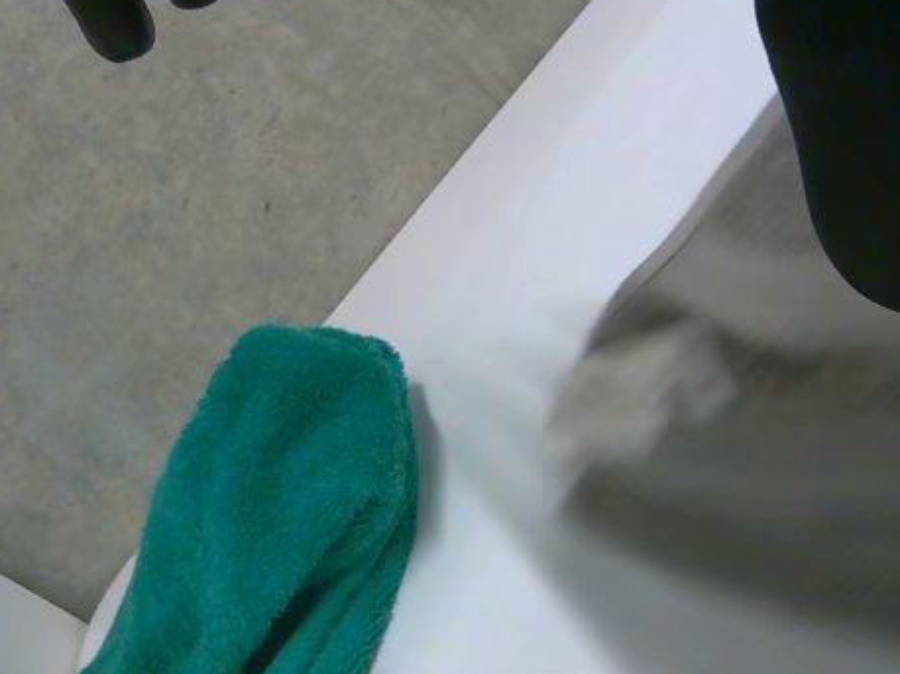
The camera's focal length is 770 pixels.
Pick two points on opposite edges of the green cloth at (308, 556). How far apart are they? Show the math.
Physical size ≈ 10.8 cm
Edges: (156, 487), (396, 596)
Size in the image = √((396 − 156)² + (596 − 487)²) = 264 px
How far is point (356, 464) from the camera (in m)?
0.285
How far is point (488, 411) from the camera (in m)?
0.341
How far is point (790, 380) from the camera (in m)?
0.224
